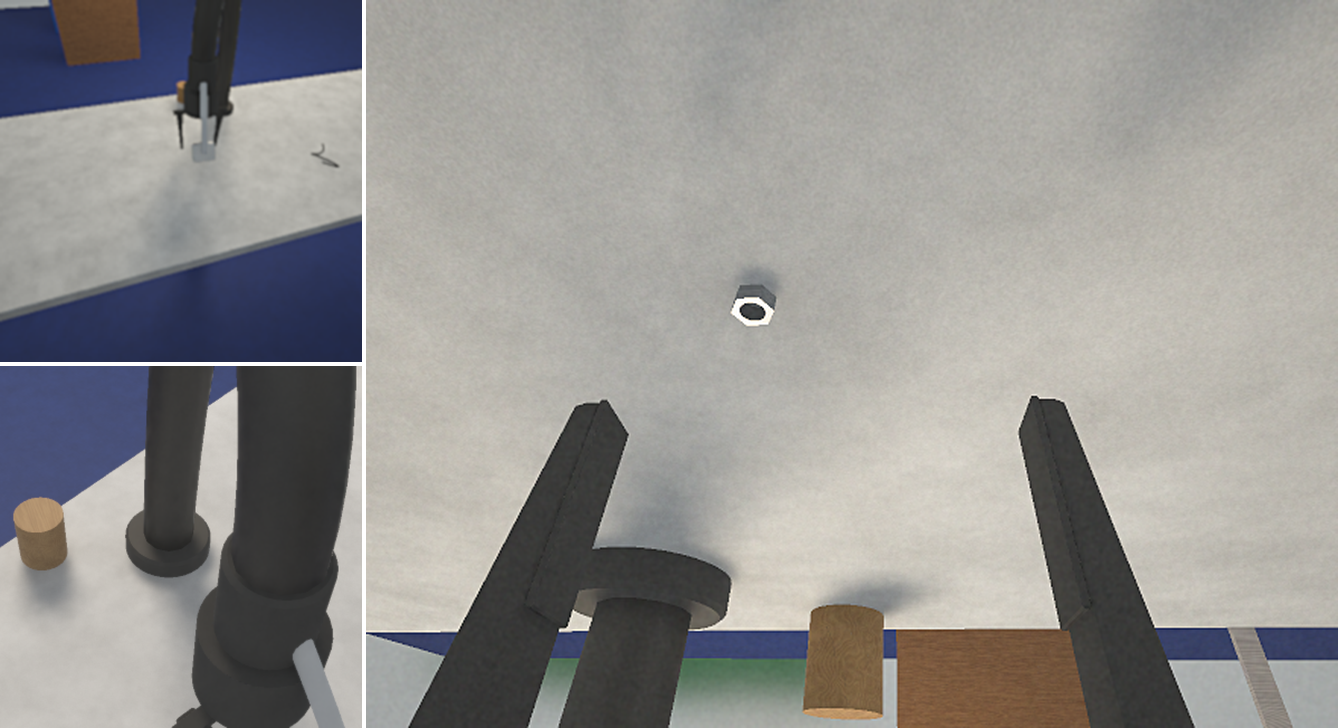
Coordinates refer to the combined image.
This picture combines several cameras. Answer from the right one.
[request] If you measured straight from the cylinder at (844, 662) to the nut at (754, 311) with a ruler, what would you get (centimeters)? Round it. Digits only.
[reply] 27
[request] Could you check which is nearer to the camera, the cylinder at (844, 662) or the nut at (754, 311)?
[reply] nut
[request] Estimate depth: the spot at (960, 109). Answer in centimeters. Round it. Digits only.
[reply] 10
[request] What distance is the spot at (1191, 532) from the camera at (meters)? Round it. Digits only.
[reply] 0.24
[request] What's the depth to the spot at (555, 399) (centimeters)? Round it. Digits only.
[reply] 18
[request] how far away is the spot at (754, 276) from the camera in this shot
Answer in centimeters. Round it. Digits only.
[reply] 14
